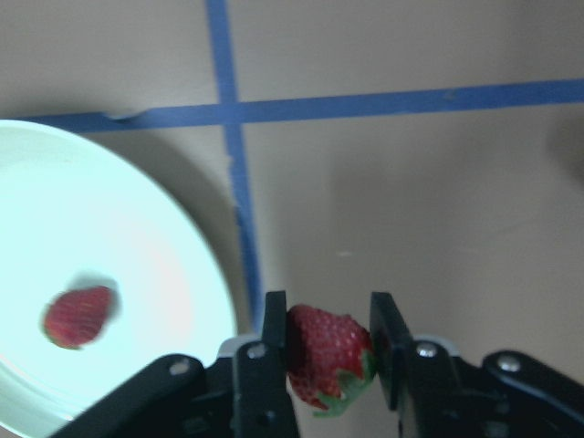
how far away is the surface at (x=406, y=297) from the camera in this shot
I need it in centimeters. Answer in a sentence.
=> In camera coordinates, the surface at (x=406, y=297) has a depth of 21.9 cm.
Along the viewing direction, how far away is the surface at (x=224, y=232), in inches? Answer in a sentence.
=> The surface at (x=224, y=232) lies at roughly 8.7 in from the camera.
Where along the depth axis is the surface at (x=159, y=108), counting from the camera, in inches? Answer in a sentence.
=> From the viewpoint of this photo, the surface at (x=159, y=108) is 8.1 in away.
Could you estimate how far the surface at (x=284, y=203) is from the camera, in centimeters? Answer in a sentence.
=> The distance between the lens and the surface at (x=284, y=203) is 21.2 cm.
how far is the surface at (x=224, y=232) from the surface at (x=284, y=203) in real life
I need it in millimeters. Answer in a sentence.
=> Going straight from the surface at (x=284, y=203) to the surface at (x=224, y=232) covers 35 mm.
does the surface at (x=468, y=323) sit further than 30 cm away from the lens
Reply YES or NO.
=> NO
